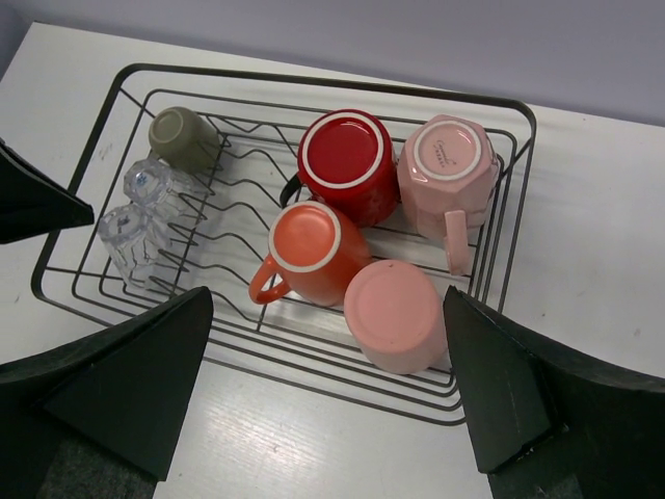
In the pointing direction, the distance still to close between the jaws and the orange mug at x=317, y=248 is 115 millimetres.
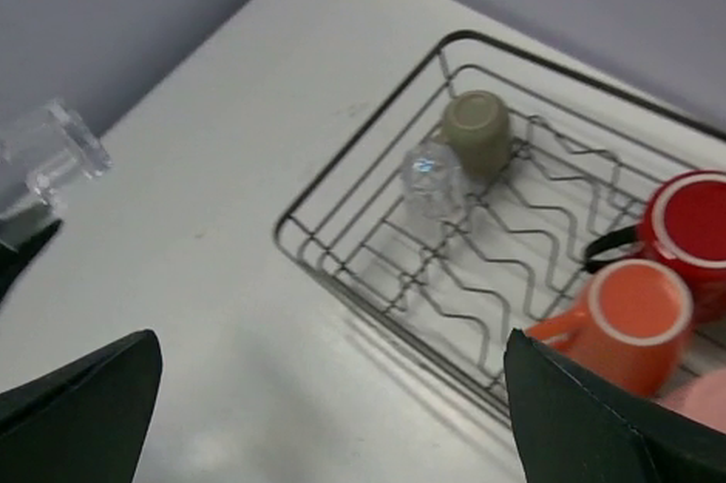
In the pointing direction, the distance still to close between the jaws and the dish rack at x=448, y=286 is 259 millimetres.
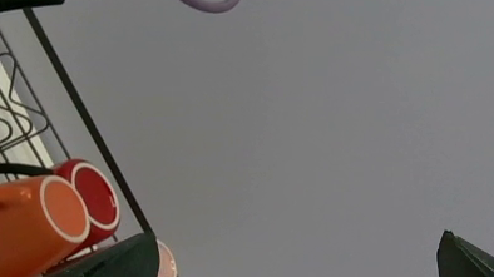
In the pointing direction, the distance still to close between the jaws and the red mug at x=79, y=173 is 219 millimetres.
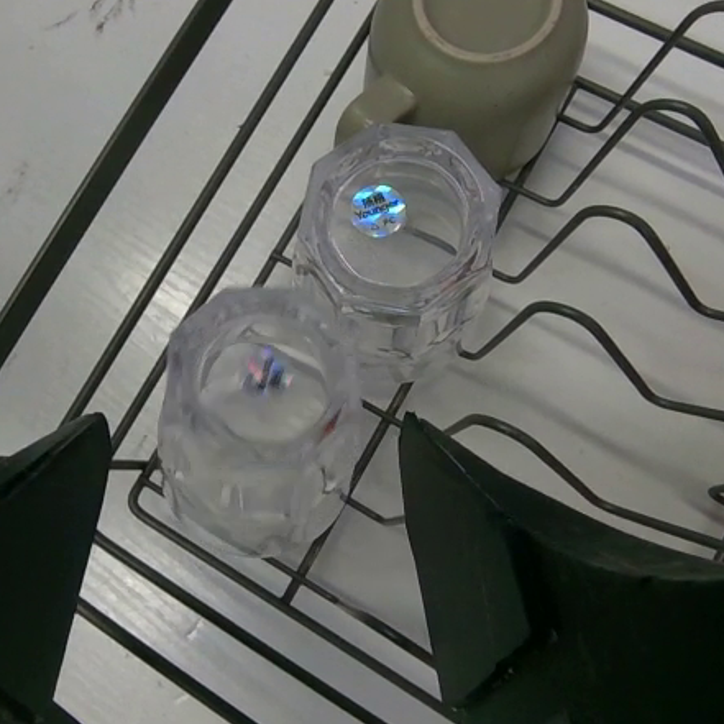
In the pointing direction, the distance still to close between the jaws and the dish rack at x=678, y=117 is 144 millimetres.
